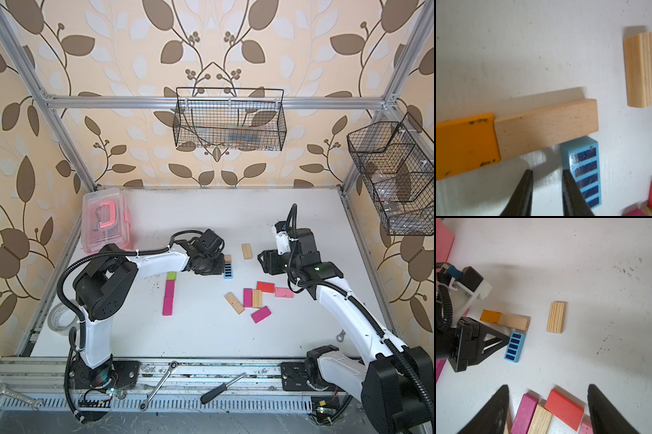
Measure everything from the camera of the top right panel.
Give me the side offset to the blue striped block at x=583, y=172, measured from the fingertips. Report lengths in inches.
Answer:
Right by 1.1 inches
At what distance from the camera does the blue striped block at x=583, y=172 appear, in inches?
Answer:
Approx. 3.7 inches
